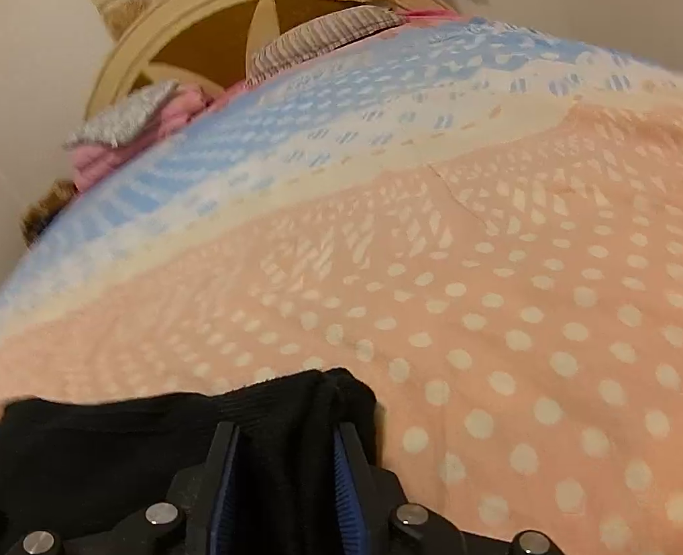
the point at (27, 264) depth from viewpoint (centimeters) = 89
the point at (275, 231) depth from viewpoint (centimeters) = 32
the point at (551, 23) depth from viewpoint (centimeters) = 139
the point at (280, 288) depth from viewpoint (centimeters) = 24
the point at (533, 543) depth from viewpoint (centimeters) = 6
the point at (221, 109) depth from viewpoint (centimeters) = 114
